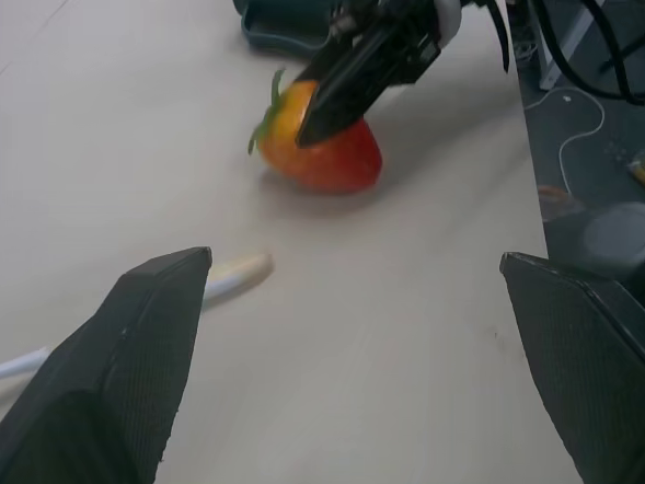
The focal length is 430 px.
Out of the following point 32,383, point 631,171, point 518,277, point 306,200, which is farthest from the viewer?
point 631,171

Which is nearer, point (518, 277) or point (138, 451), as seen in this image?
point (138, 451)

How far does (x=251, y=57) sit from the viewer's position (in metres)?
0.382

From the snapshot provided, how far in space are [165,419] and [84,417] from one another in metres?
0.020

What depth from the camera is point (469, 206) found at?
0.953ft

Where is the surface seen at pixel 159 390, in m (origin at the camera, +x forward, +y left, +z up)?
(0.072, 0.027, -0.025)

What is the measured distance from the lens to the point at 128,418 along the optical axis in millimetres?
63

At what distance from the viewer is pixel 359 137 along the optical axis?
0.268 metres

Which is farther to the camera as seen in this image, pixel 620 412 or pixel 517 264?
pixel 517 264

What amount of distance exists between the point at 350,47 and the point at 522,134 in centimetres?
16.2

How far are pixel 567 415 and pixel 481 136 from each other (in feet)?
0.941

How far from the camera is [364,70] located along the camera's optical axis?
0.233 m

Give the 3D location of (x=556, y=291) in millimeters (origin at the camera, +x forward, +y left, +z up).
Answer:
(77, -42, -9)

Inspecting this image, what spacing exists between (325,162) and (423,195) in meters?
0.075

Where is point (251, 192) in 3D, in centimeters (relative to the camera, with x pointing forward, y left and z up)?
(29.2, 4.8, 3.4)

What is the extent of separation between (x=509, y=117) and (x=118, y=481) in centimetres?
35.7

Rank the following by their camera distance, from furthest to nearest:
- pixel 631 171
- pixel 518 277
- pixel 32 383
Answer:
pixel 631 171, pixel 518 277, pixel 32 383

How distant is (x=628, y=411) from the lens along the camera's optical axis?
0.061 m

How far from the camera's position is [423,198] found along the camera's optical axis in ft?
0.957

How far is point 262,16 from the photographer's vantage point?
376mm

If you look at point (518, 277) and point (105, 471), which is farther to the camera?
point (518, 277)

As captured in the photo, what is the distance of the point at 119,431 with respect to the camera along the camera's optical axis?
61 mm

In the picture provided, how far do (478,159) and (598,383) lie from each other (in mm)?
270
